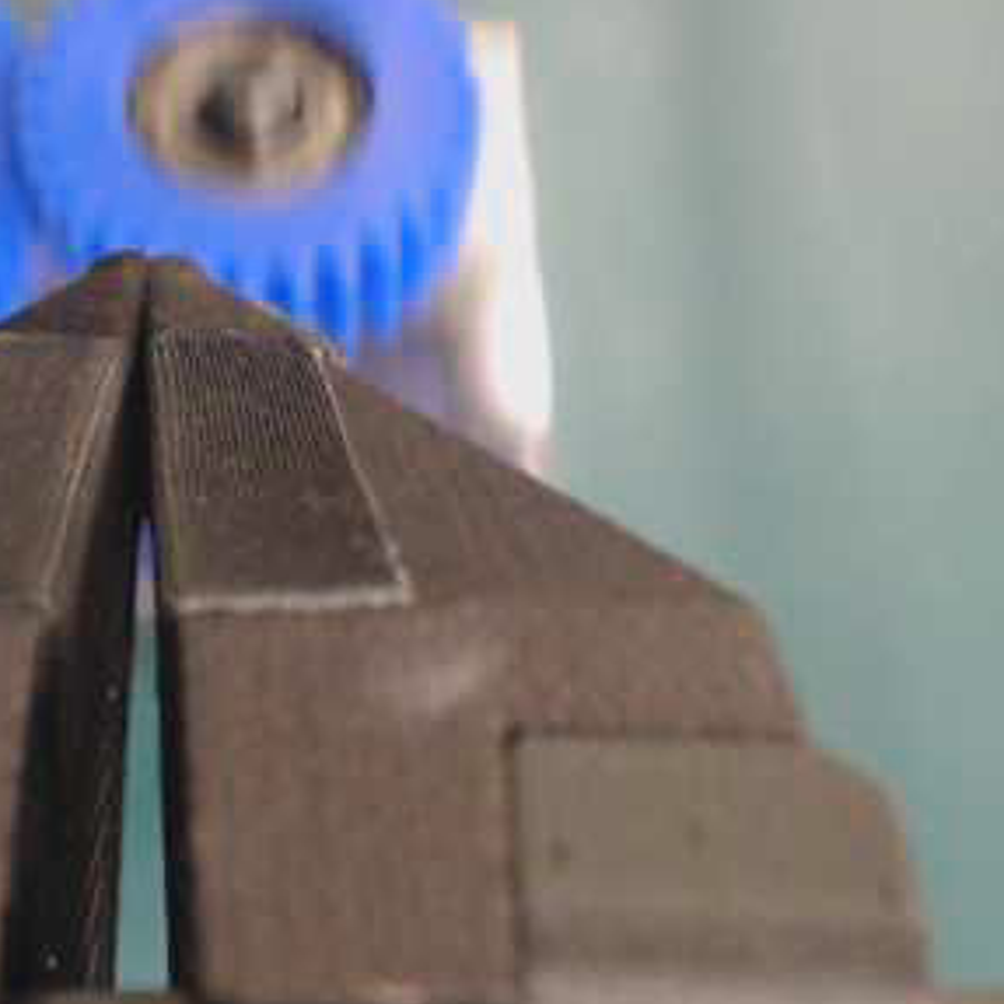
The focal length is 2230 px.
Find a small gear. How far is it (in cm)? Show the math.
Location: (246, 103)
Edges: (41, 48), (471, 174)
Size in pixels = √((471 - 41)² + (174 - 48)²) = 448 px
Physical size ≈ 5.9 cm
Distance from the camera = focal length · physical size / size in pixels = 2230 · 5.9 / 448 = 29.4 cm
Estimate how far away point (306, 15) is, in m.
0.30
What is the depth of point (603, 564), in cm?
8.9
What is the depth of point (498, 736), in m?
0.08
